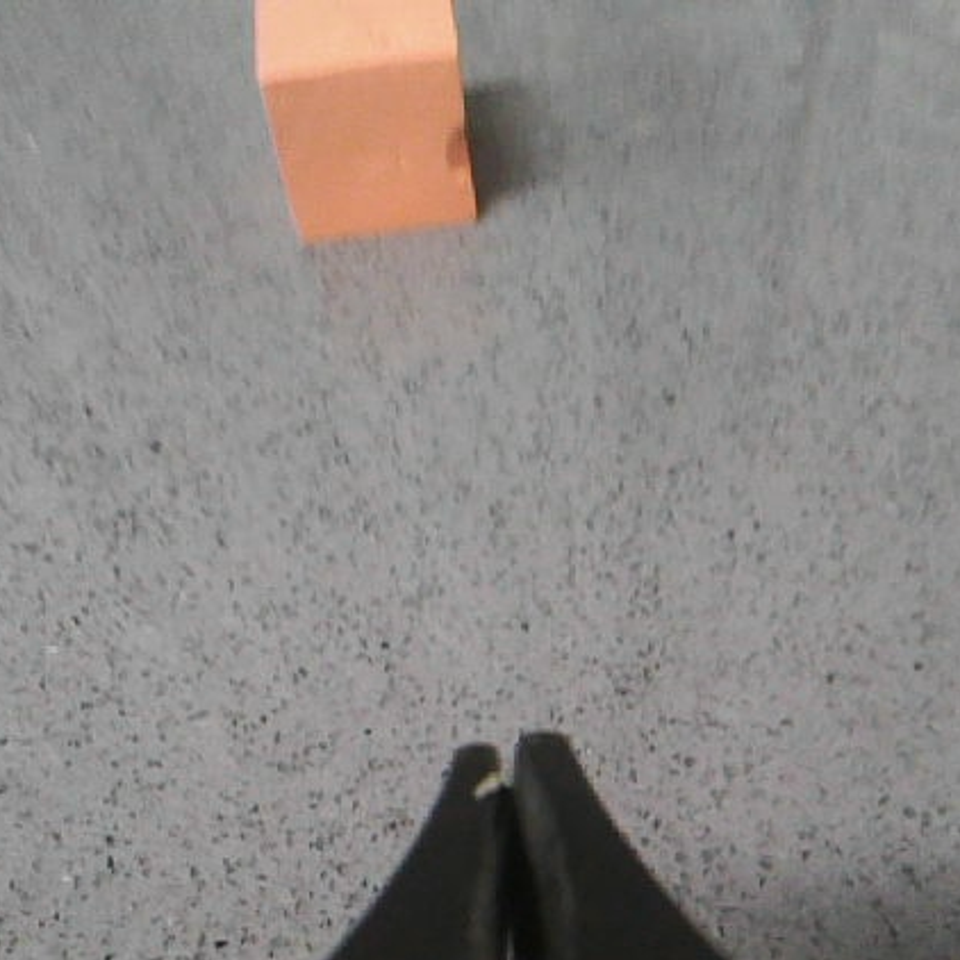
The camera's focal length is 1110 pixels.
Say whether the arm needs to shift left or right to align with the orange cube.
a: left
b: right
a

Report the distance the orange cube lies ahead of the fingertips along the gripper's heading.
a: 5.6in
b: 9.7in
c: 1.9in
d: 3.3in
b

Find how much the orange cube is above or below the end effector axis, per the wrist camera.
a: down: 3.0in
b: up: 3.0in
b

